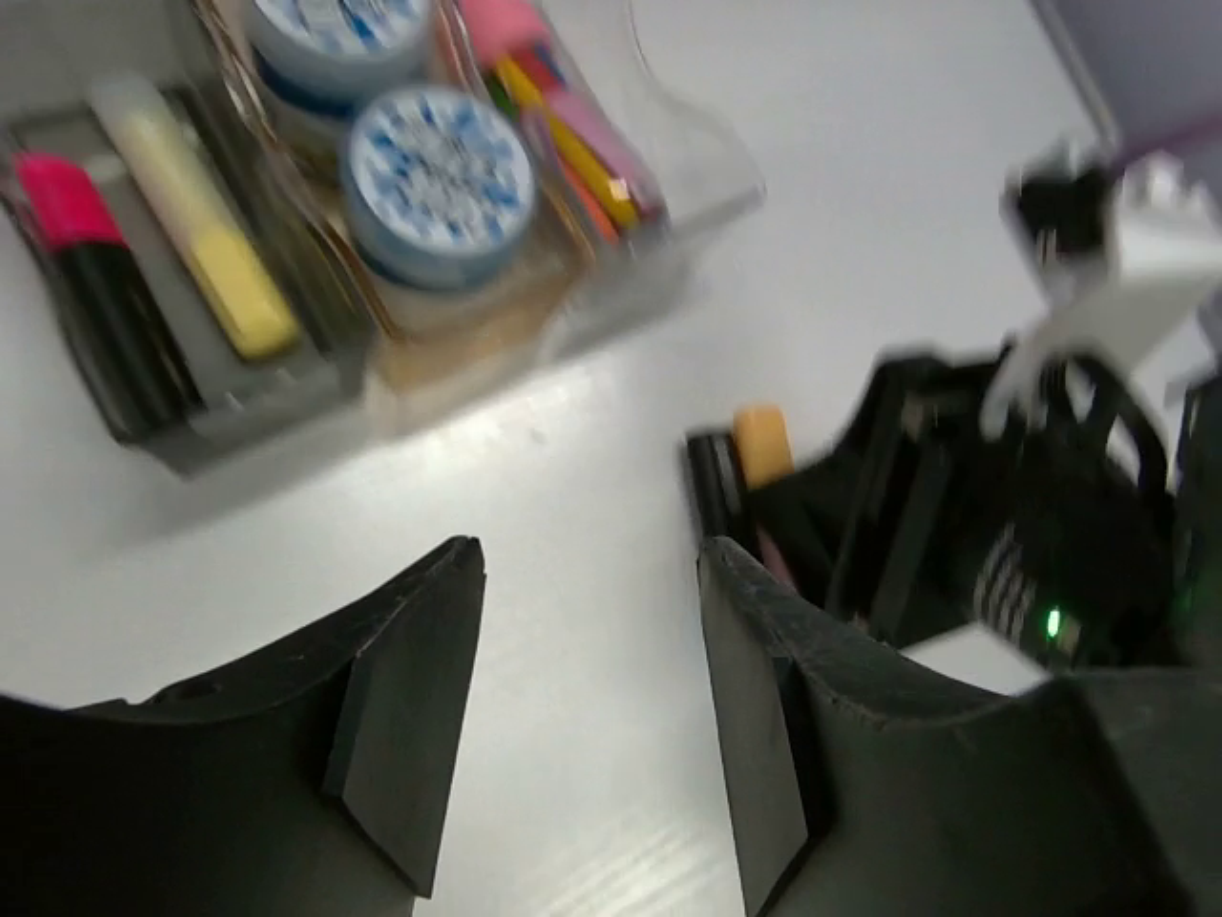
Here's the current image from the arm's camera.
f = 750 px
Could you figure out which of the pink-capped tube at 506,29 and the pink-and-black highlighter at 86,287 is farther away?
pink-capped tube
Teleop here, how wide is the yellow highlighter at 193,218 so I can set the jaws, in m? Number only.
0.024
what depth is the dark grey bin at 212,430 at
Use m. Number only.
0.238
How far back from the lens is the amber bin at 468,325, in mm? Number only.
267
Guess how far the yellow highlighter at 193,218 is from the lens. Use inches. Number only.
10.6
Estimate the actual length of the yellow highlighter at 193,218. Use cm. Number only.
11.5
